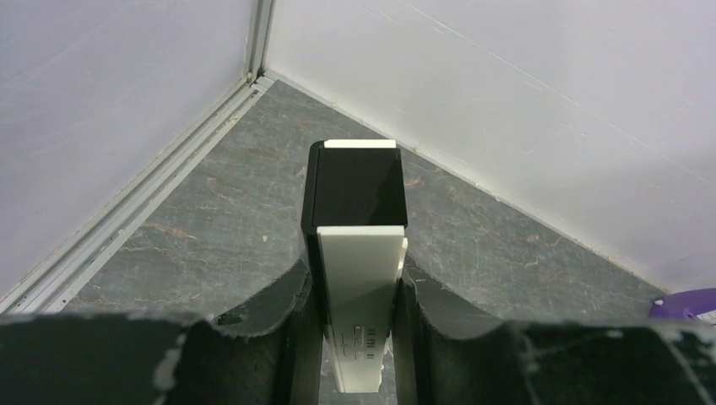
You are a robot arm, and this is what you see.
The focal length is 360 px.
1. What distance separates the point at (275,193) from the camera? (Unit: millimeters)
About 582 millimeters.
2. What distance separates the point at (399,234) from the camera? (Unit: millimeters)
About 80 millimeters.
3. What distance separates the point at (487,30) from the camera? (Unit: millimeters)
About 571 millimeters.
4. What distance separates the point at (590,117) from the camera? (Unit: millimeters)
About 615 millimeters.
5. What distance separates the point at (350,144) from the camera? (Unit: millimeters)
About 90 millimeters.
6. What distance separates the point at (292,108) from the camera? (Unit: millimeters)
About 700 millimeters.
